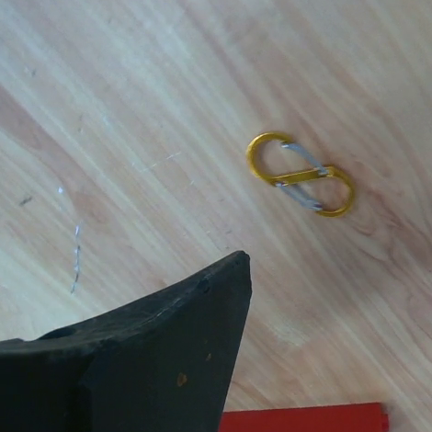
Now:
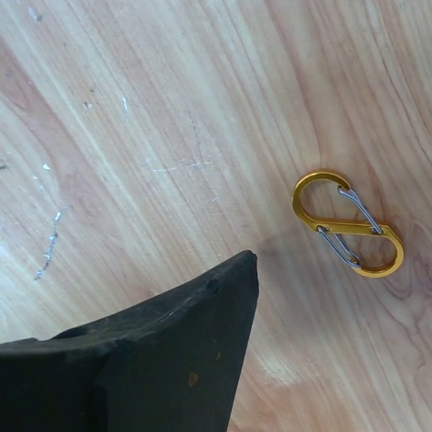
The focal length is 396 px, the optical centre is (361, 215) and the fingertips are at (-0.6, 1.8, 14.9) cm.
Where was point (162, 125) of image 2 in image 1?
[137, 131]
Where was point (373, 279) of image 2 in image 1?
[338, 220]
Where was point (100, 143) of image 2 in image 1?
[95, 159]
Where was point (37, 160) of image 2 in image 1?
[52, 186]
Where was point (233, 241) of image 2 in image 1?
[215, 216]
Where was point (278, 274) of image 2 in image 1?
[259, 237]
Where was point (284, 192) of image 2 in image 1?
[242, 160]
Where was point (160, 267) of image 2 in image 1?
[165, 256]
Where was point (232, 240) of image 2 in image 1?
[214, 215]
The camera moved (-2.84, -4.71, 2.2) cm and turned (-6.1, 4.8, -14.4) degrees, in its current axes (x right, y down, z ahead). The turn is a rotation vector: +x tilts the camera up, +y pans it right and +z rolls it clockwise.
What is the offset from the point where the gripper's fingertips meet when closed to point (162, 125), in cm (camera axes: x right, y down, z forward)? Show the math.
Match in image 1: (137, 131)
Lens distortion: small
Without the rotation = (137, 131) rotated by (6.1, -4.8, 14.4) degrees = (118, 17)
Disparity in y = 17 − 125 = -108 px
Pixels from centre = 17 − 215 = -198 px
Depth = (focal length × move down − pixels from centre × move ahead) ÷ disparity = (396 × (-4.71) − (-198) × 2.2) ÷ (-108) = (-1865.16 − (-435.6)) ÷ (-108) = -1429.56 ÷ (-108) = 13.2 cm
Right of the camera = (x − centre x) × depth ÷ focal length = (162 − 361) × 13.2 ÷ 396 = -6.6 cm
Down from the camera = (y − centre y) × depth ÷ focal length = (125 − 215) × 13.2 ÷ 396 = -3.0 cm
From the fingertips = (right, down, depth) − fingertips = (-6.6, -3.0, 13.2) − (-0.6, 1.8, 14.9) = (-6.0, -4.8, -1.7) cm
If I closed now, would that point be between the fingertips? no
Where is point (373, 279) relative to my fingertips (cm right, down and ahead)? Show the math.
Match in image 1: (338, 220)
Lens distortion: small
Without the rotation = (338, 220) rotated by (6.1, -4.8, 14.4) degrees = (309, 168)
Disparity in y = 168 − 279 = -111 px
Pixels from centre = 168 − 215 = -47 px
Depth = (focal length × move down − pixels from centre × move ahead) ÷ disparity = (396 × (-4.71) − (-47) × 2.2) ÷ (-111) = (-1865.16 − (-103.4)) ÷ (-111) = -1761.76 ÷ (-111) = 15.9 cm
Right of the camera = (x − centre x) × depth ÷ focal length = (373 − 361) × 15.9 ÷ 396 = 0.5 cm
Down from the camera = (y − centre y) × depth ÷ focal length = (279 − 215) × 15.9 ÷ 396 = 2.6 cm
From the fingertips = (right, down, depth) − fingertips = (0.5, 2.6, 15.9) − (-0.6, 1.8, 14.9) = (1.1, 0.8, 1.0) cm
If I closed now, would that point be between the fingertips? maybe
